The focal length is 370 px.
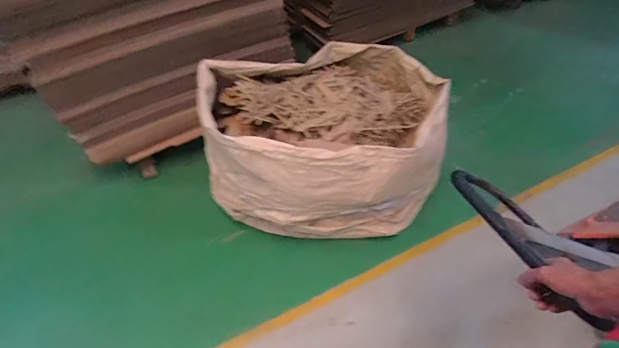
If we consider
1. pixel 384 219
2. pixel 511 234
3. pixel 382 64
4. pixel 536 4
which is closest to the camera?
pixel 511 234

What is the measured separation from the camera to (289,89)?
171.5 cm

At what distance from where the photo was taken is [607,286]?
0.51 meters

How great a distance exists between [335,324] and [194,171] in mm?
1250

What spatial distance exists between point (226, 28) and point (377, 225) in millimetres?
1323

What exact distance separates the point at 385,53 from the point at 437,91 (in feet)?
1.10

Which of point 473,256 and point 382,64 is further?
point 382,64

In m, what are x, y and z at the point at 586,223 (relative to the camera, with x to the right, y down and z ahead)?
(1.199, 0.214, 1.586)

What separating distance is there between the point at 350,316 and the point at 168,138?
1.32m

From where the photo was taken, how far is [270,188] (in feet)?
4.90

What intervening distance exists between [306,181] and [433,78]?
901mm

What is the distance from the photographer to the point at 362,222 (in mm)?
1736

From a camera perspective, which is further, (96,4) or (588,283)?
(96,4)

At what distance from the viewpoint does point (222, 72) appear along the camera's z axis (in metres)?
1.73

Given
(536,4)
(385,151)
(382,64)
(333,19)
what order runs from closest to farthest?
(385,151) < (382,64) < (536,4) < (333,19)

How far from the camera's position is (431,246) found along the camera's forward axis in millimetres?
1643

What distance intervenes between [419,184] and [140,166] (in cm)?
153.9

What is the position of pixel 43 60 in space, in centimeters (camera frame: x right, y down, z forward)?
(-144.2, -61.4, 198.6)

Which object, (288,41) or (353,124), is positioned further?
(288,41)

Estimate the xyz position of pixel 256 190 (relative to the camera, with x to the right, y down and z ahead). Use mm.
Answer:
(-225, 69, 1546)

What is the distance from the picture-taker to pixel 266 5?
1900 mm

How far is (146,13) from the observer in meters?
1.97

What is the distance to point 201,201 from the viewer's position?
229.7 cm
